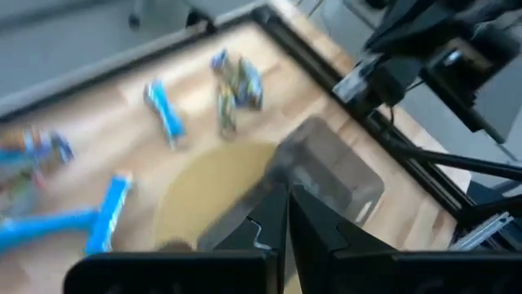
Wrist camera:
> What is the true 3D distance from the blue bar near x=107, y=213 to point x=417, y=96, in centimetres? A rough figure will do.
It's about 254 centimetres.
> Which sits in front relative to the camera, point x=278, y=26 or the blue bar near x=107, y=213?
The blue bar near x=107, y=213 is closest.
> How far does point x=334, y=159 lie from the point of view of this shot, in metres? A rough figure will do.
0.57 metres.
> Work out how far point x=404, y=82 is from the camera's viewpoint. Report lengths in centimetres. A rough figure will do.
The camera is 55 centimetres from point x=404, y=82.
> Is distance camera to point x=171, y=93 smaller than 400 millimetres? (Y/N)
N.
